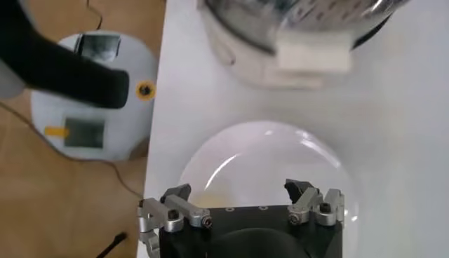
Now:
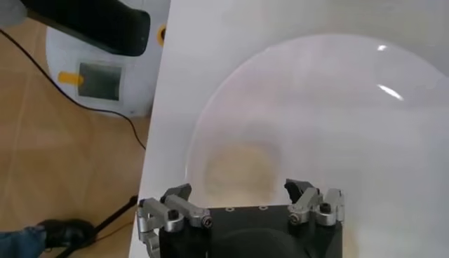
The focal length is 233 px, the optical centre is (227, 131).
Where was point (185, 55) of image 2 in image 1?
[166, 135]
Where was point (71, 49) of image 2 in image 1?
[57, 106]
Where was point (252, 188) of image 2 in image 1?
hidden
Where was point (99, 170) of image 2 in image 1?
[83, 213]
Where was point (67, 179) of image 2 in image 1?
[50, 225]
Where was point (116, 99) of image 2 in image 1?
[100, 146]
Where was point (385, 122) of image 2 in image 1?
[296, 171]
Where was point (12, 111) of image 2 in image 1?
out of view
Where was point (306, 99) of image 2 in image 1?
[247, 160]
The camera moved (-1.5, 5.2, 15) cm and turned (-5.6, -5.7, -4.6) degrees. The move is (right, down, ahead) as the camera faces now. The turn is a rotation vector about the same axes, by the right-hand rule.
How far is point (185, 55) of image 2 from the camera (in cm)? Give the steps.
Match in image 1: (166, 135)
Lens distortion: small
Without the rotation = (166, 135) rotated by (5.6, 5.7, 4.6) degrees = (191, 108)
Shift in y = 108 − 55 = 53 px
Pixels from centre = 108 − 131 = -23 px
Depth = (focal length × move down − pixels from centre × move ahead) ÷ shift = (233 × 5.2 − (-23) × 15) ÷ 53 = (1211.6 − (-345)) ÷ 53 = 1556.6 ÷ 53 = 29.4 cm
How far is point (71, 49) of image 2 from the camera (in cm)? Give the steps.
Match in image 1: (57, 106)
Lens distortion: small
Without the rotation = (57, 106) rotated by (5.6, 5.7, 4.6) degrees = (91, 73)
Shift in y = 73 − 49 = 24 px
Pixels from centre = 73 − 131 = -58 px
Depth = (focal length × move down − pixels from centre × move ahead) ÷ shift = (233 × 5.2 − (-58) × 15) ÷ 24 = (1211.6 − (-870)) ÷ 24 = 2081.6 ÷ 24 = 86.7 cm
